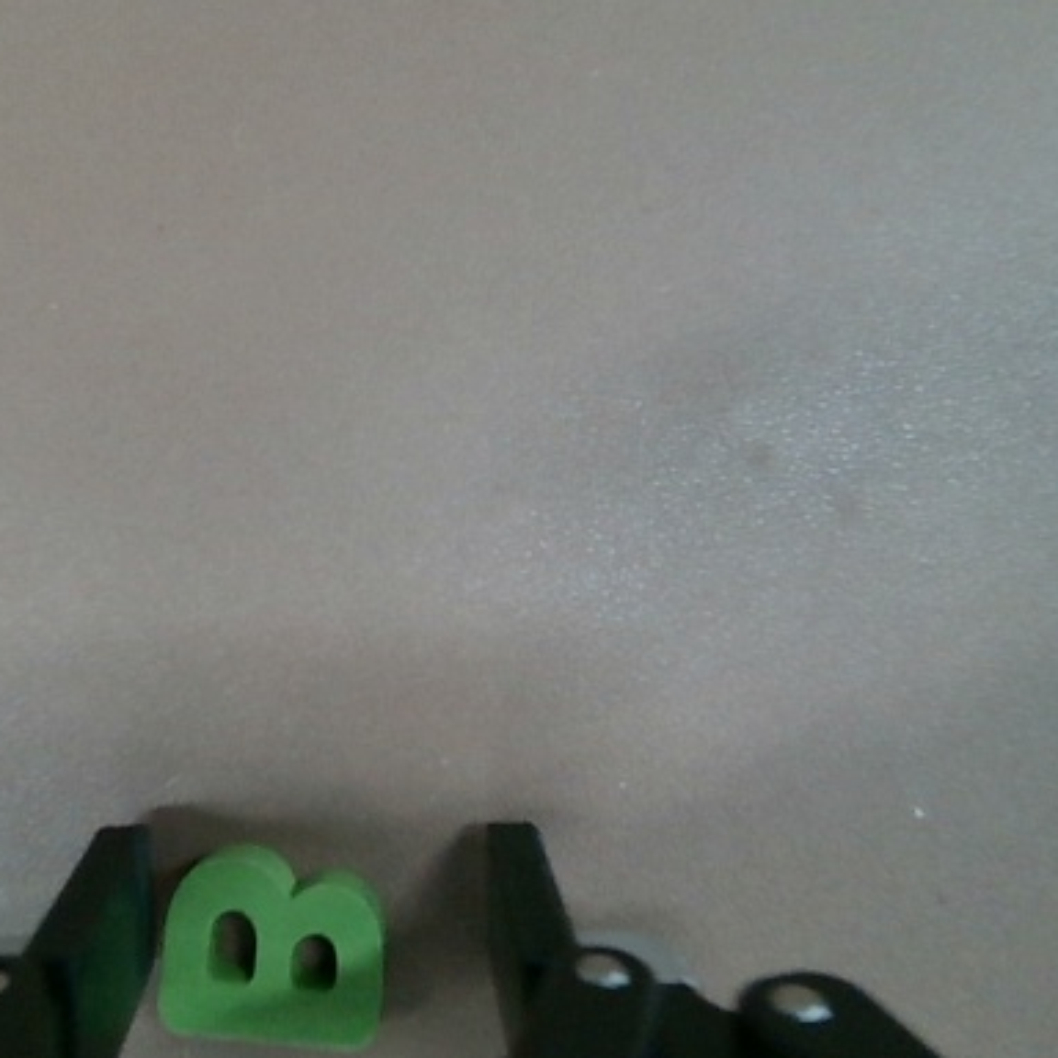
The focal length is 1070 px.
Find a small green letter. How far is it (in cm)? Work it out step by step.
Position in the image: (271, 957)
Edges: (167, 935), (381, 956)
Apparent span = sqrt((381 - 167)^2 + (956 - 935)^2) = 215 px
Actual span ≈ 3.1 cm
Distance from the camera = focal length * actual span / apparent span = 1070 * 3.1 / 215 = 15.4 cm
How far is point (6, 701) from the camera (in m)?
0.17
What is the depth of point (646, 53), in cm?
17.5
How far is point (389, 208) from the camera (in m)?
0.17
